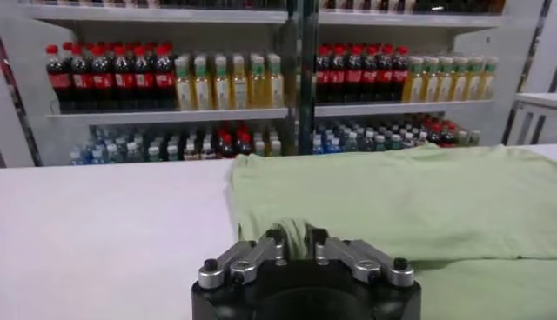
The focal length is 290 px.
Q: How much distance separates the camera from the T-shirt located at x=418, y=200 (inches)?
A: roughly 14.1 in
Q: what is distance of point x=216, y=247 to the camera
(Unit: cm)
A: roughly 28.7 cm
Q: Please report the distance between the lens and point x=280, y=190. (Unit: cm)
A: roughly 37.5 cm
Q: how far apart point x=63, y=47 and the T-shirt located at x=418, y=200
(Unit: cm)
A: roughly 132.1 cm
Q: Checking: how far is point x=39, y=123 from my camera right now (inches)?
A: roughly 41.1 in
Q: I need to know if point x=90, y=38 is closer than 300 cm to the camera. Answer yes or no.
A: yes
